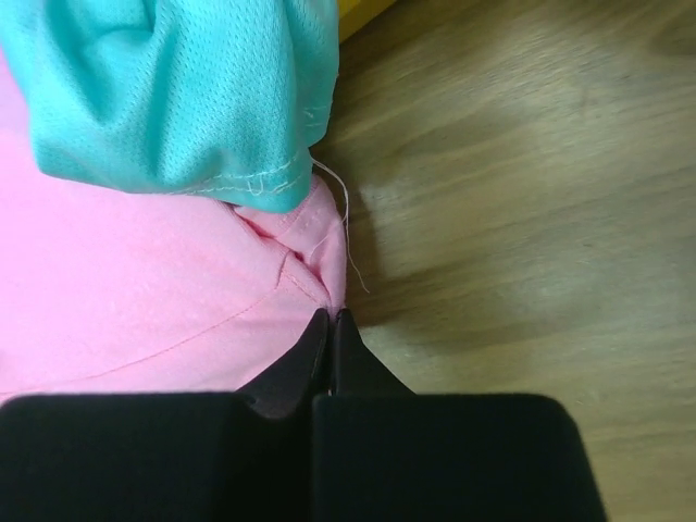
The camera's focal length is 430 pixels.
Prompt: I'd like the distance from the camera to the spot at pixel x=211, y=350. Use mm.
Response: The camera is 185 millimeters from the spot at pixel x=211, y=350.

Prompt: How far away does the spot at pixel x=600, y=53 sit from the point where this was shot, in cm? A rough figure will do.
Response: Roughly 13 centimeters.

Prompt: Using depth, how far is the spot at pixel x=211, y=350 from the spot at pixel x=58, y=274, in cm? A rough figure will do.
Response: About 8 centimeters apart.

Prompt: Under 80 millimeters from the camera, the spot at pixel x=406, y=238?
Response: No.

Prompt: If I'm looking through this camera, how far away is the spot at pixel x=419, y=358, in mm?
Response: It's about 167 millimeters away.

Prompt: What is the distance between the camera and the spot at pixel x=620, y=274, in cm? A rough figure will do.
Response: 14 centimeters from the camera.

